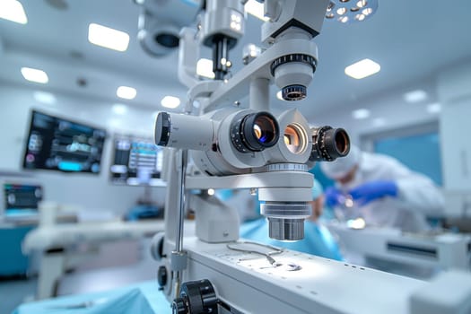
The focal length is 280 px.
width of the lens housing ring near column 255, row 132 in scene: 4.9 centimetres
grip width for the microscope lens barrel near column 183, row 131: 4.6 centimetres
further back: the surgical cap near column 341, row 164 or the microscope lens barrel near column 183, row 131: the surgical cap
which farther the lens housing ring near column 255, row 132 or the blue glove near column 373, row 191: the blue glove
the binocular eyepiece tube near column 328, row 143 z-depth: 39.8 centimetres
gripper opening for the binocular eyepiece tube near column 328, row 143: 5.0 centimetres
